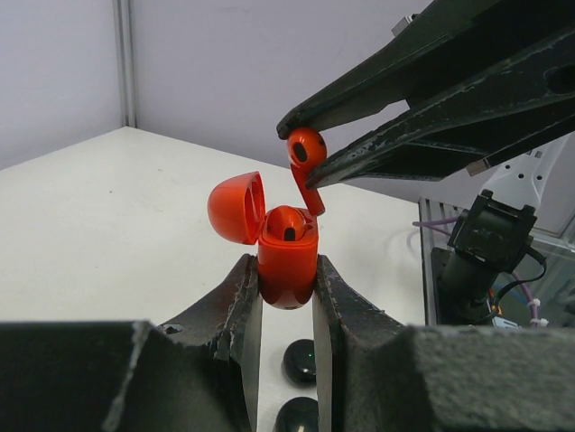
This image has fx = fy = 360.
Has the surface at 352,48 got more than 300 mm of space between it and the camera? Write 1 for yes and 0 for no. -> 1
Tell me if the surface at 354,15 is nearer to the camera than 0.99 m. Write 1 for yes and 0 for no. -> 1
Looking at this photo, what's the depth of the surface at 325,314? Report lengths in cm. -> 8.5 cm
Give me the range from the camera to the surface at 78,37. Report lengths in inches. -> 27.0 in
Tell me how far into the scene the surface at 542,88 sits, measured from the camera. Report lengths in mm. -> 102 mm
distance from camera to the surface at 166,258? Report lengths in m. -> 0.466 m
